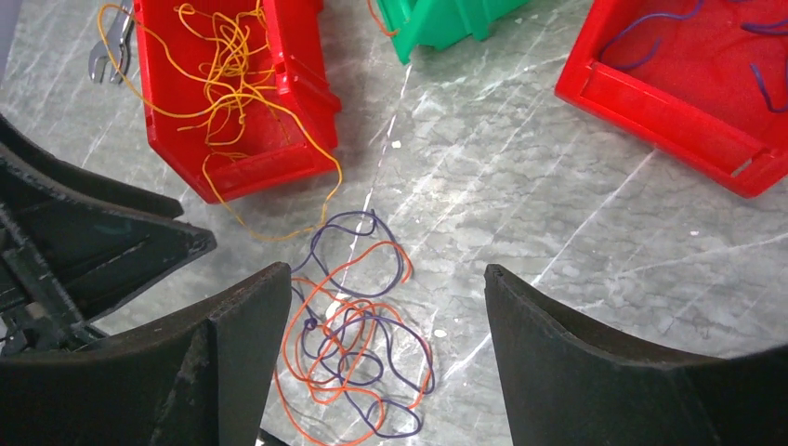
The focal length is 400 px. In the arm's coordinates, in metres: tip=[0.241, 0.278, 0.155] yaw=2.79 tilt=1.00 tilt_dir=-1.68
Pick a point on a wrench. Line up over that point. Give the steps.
Wrench: at (119, 32)
Spot straight below the gripper: (467, 264)
Offset right in the picture ≈ -0.349 m
Offset up in the picture ≈ 0.233 m
Picture right, in the arm's axes = (cos(yaw), sin(yaw)) = (cos(2.79), sin(2.79)) = (-0.939, 0.344)
Picture up, in the arm's axes = (-sin(yaw), cos(yaw)) = (-0.344, -0.939)
Move = offset right × picture right + offset up × picture up = -0.349 × (-0.939, 0.344) + 0.233 × (-0.344, -0.939) = (0.248, -0.339) m
Target = tip + move = (0.241, 0.278) + (0.248, -0.339) = (0.489, -0.061) m
Length of the move = √(0.248² + (-0.339)²) = 0.420 m
Lined up already (within 0.02 m)? 0.420 ≥ 0.02, so no
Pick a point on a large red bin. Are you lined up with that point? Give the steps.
Large red bin: at (285, 160)
Spot straight below the gripper: (467, 264)
Offset right in the picture ≈ -0.122 m
Offset up in the picture ≈ 0.074 m
Picture right, in the arm's axes = (cos(yaw), sin(yaw)) = (cos(2.79), sin(2.79)) = (-0.939, 0.344)
Picture up, in the arm's axes = (-sin(yaw), cos(yaw)) = (-0.344, -0.939)
Move = offset right × picture right + offset up × picture up = -0.122 × (-0.939, 0.344) + 0.074 × (-0.344, -0.939) = (0.089, -0.111) m
Target = tip + move = (0.241, 0.278) + (0.089, -0.111) = (0.330, 0.167) m
Length of the move = √(0.089² + (-0.111)²) = 0.142 m
Lined up (within 0.02 m)? 0.142 ≥ 0.02, so no
